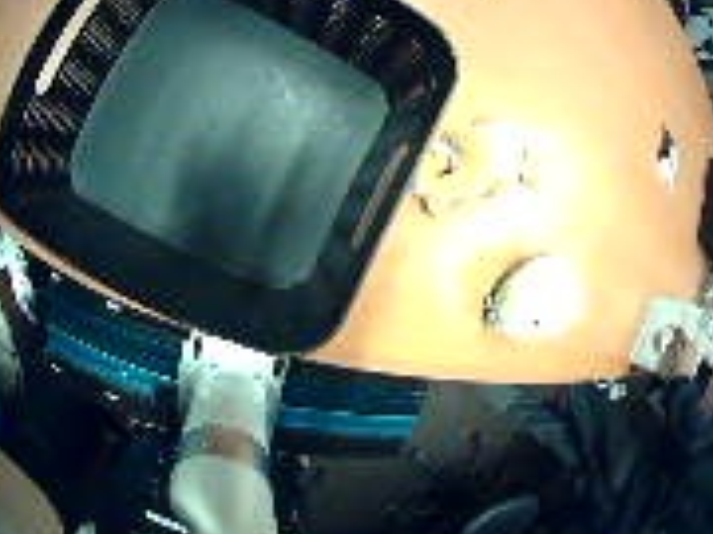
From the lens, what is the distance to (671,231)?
57.1 centimetres

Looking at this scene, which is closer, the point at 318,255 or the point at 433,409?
the point at 318,255

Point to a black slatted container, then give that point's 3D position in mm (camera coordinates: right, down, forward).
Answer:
[235,92], at (-144, -185, 295)

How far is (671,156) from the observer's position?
511mm

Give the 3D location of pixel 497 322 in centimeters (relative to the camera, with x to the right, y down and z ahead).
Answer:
(20.3, 8.6, 39.7)

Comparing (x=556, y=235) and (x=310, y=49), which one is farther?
(x=556, y=235)

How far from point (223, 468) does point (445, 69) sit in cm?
39.7

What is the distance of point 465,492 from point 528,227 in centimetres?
204.3

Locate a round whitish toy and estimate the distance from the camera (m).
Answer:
(532, 294), 0.347 m

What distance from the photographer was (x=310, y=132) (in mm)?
322

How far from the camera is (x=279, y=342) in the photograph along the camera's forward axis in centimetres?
23.5

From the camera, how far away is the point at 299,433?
44.0cm

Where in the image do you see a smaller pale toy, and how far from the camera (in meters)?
(497, 164), 0.291 meters

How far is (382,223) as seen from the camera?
0.23 metres

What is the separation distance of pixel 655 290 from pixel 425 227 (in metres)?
0.85

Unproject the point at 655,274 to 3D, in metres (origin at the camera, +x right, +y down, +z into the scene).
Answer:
(0.872, 0.039, 0.577)

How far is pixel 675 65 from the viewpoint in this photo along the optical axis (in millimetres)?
459

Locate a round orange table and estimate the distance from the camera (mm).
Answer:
[572,85], 387 mm

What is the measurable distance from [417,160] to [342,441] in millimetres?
449

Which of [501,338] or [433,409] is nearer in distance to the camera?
[501,338]

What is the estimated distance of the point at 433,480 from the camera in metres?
1.50
